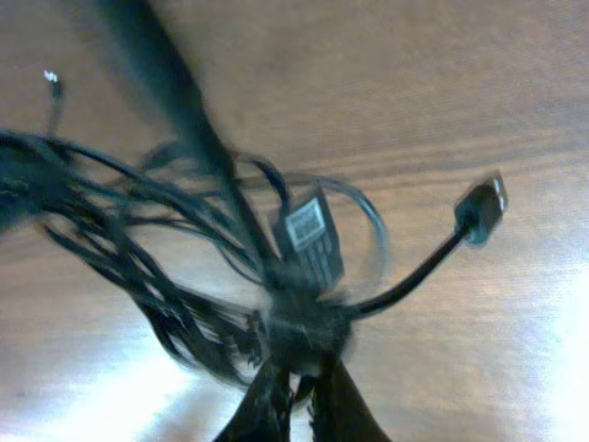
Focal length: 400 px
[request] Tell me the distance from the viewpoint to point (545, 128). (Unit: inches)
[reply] 9.8 in
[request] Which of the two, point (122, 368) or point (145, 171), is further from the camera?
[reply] point (122, 368)
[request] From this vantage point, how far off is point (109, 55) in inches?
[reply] 14.7 in
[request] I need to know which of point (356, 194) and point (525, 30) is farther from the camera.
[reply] point (356, 194)
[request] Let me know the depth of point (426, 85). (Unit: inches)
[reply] 10.7 in
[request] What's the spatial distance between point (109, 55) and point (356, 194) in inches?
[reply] 10.4 in
